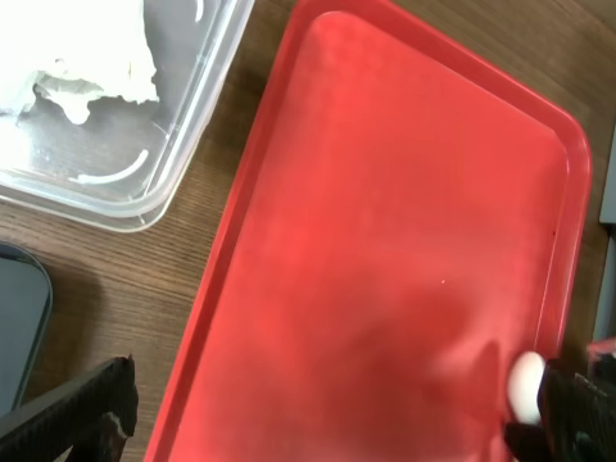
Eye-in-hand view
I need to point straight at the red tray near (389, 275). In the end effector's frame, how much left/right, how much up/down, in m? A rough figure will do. 0.04 m to the right, then 0.09 m down
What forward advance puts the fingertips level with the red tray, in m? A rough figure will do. roughly 0.19 m
